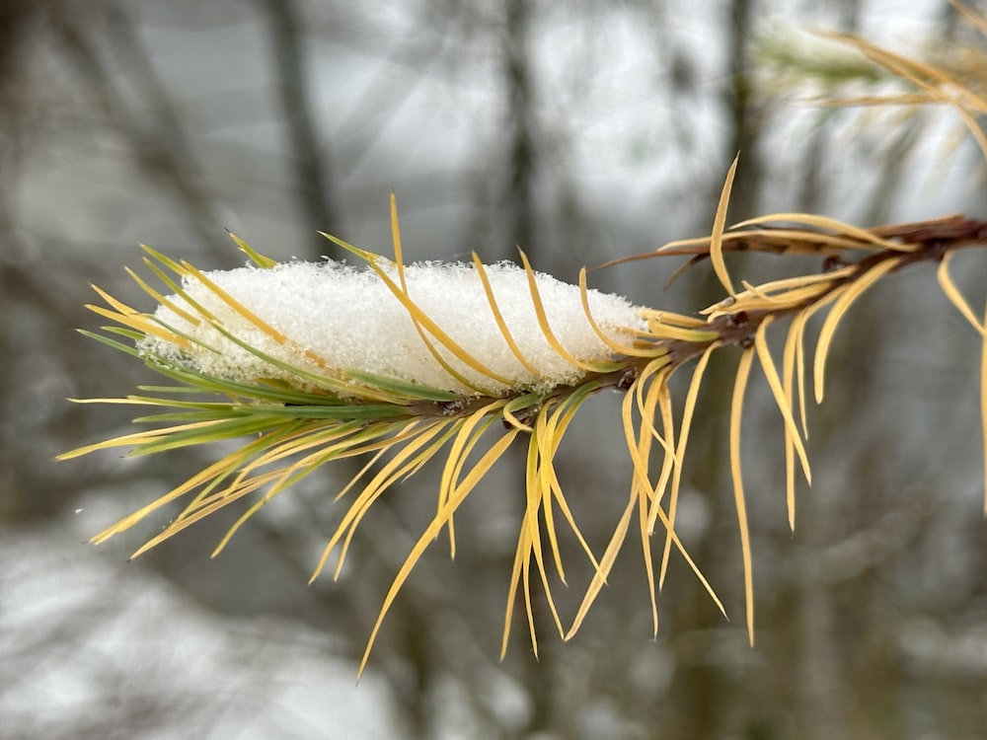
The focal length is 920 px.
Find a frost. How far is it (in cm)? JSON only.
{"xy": [388, 329], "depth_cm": 9.7}
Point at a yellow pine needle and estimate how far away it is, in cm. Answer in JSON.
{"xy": [741, 494], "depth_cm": 9.9}
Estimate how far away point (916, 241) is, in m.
0.091
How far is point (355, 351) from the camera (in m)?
0.095
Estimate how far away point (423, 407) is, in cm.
9.8
